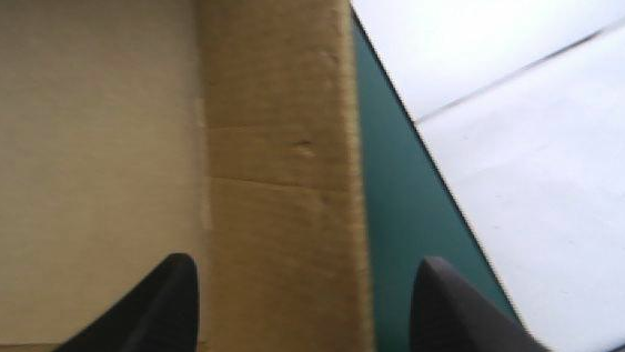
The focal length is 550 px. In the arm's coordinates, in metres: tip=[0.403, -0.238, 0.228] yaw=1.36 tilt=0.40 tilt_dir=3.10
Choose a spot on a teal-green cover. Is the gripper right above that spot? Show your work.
Teal-green cover: pixel (414, 218)
Spot straight below the gripper: (322, 221)
Error right in the picture ≈ 0.047 m
Error up in the picture ≈ 0.003 m
Picture right, in the arm's axes = (cos(yaw), sin(yaw)) = (cos(1.36), sin(1.36)) = (0.209, 0.978)
Picture up, in the arm's axes = (-sin(yaw), cos(yaw)) = (-0.978, 0.209)
Move = error right × picture right + error up × picture up = 0.047 × (0.209, 0.978) + 0.003 × (-0.978, 0.209) = (0.007, 0.047) m
New position = tip + move = (0.403, -0.238) + (0.007, 0.047) = (0.410, -0.191) m
Length of the move = √(0.007² + 0.047²) = 0.048 m
Lined up (within 0.02 m)? 0.048 ≥ 0.02, so no
